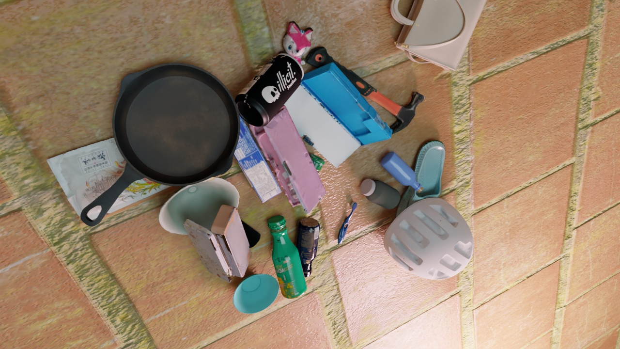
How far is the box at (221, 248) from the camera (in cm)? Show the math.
Opposite edges: (218, 210), (244, 276)
Actual size ≈ 15.8 cm
Size in pixels = √((244 − 218)² + (276 − 210)²) = 71 px
Focal length ≈ 440 px
Depth = focal length × actual size ÷ size in pixels = 440 × 15.8 ÷ 71 = 97.9 cm
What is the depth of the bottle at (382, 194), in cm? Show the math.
Opposite edges: (360, 183), (399, 202)
Actual size ≈ 11.2 cm
Size in pixels = √((399 − 360)² + (202 − 183)²) = 43 px
Depth = focal length × actual size ÷ size in pixels = 440 × 11.2 ÷ 43 = 114.6 cm
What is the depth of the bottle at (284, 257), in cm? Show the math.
Opposite edges: (275, 215), (295, 297)
Actual size ≈ 21.2 cm
Size in pixels = √((295 − 275)² + (297 − 215)²) = 84 px
Depth = focal length × actual size ÷ size in pixels = 440 × 21.2 ÷ 84 = 111.0 cm
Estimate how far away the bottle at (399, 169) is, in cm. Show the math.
Opposite edges: (385, 155), (421, 190)
Actual size ≈ 13.1 cm
Size in pixels = √((421 − 385)² + (190 − 155)²) = 50 px
Depth = focal length × actual size ÷ size in pixels = 440 × 13.1 ÷ 50 = 115.3 cm
